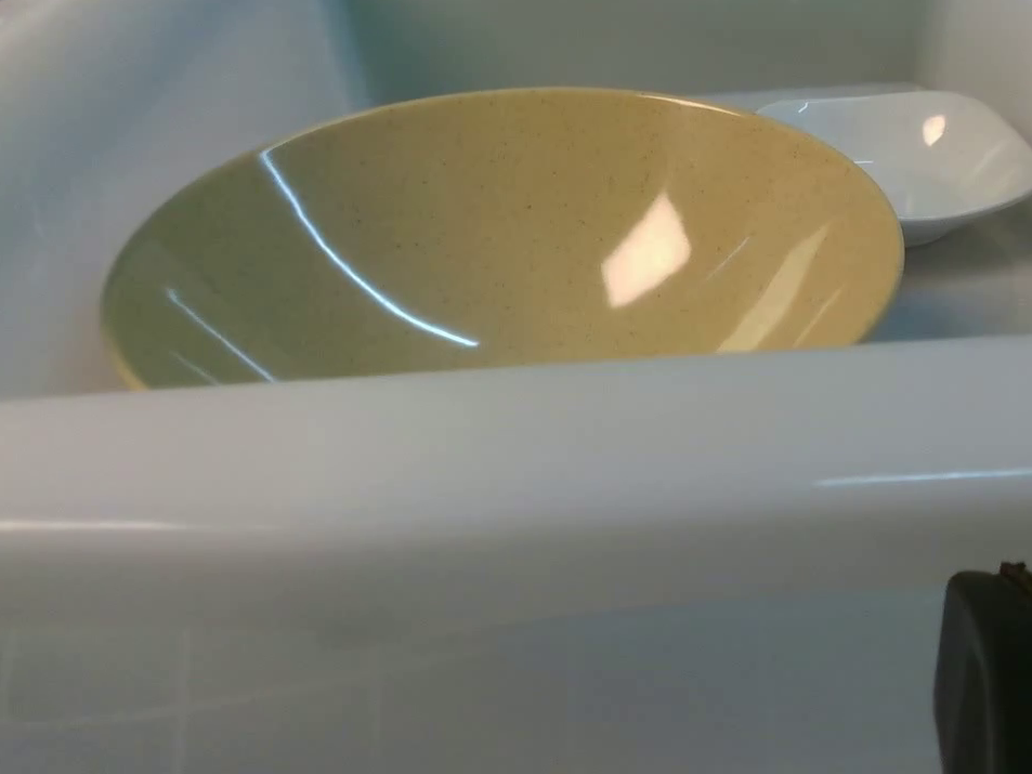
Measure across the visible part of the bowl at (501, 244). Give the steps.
True size ≈ 22.9 cm
Opposite edges: (120, 252), (889, 205)
Size in pixels = sqrt((889 - 120)^2 + (252 - 205)^2) = 770 px
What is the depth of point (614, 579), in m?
0.138
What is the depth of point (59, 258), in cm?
25.4
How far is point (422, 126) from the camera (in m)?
0.381
